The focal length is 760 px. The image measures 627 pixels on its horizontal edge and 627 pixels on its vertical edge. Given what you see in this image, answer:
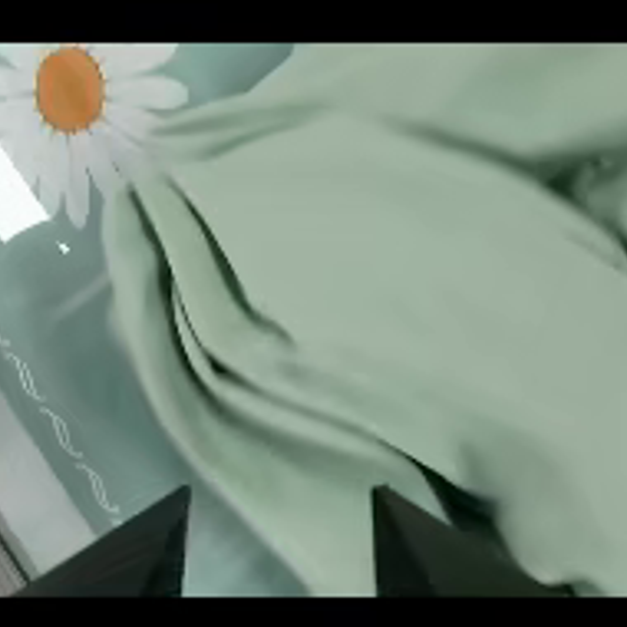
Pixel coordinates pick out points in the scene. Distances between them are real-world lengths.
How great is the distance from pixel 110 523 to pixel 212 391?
0.338ft

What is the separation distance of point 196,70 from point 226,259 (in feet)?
0.276

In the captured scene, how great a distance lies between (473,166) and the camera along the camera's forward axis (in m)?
0.311

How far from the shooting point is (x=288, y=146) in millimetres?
335

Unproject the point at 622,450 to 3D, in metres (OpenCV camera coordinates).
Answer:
(0.123, 0.055, 0.306)

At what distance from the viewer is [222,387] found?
364mm

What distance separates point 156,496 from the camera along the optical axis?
38.9 cm

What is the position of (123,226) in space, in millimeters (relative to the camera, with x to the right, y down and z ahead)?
(-93, -43, 368)

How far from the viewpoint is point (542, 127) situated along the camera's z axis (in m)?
0.300

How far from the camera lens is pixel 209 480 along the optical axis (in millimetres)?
369

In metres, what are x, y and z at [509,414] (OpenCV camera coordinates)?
(0.082, 0.042, 0.319)

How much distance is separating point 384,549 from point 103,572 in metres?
0.071

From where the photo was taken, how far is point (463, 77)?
30.3 cm

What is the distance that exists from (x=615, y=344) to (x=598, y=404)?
0.025m

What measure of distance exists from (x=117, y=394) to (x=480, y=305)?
0.621 feet

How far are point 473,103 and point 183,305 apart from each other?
0.159 metres

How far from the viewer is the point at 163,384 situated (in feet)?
1.222

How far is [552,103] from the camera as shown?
297mm
